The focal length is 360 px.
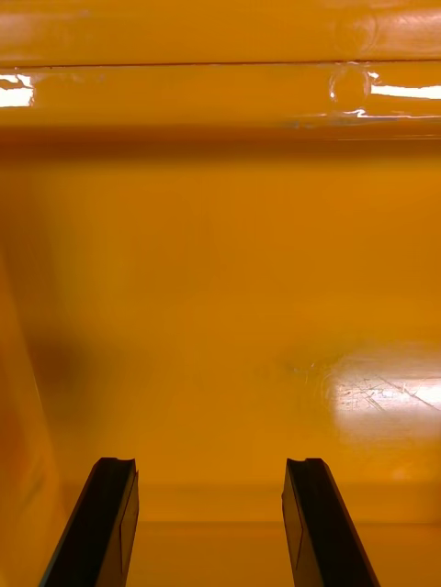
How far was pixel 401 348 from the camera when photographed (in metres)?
0.212

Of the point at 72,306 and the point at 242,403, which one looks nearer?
the point at 72,306

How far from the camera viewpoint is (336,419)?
0.762 ft

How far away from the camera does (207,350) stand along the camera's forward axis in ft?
0.697

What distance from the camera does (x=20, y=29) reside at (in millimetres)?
108

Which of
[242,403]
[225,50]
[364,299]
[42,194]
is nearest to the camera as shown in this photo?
[225,50]

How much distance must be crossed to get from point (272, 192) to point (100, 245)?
3.58 inches

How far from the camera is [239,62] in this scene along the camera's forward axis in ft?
0.359

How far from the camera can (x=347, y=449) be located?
0.795 ft

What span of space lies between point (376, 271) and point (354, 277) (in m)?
0.012

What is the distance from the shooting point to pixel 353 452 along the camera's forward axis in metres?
0.243

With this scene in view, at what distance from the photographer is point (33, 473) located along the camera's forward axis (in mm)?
224

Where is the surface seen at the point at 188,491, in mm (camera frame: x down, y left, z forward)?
(142, 17, 258)

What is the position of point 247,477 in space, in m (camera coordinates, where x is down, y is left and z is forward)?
(0.129, -0.024, 0.252)

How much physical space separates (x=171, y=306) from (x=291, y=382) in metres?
0.088

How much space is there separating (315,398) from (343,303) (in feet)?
0.216

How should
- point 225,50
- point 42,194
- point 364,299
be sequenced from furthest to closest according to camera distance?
point 364,299 > point 42,194 > point 225,50

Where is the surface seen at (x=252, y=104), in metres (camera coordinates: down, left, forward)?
(-0.060, -0.012, 0.113)

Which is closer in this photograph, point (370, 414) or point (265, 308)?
point (265, 308)

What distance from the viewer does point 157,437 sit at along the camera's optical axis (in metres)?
0.238

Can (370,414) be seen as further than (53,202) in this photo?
Yes

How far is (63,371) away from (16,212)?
0.096 meters

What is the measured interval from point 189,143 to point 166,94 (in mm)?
55
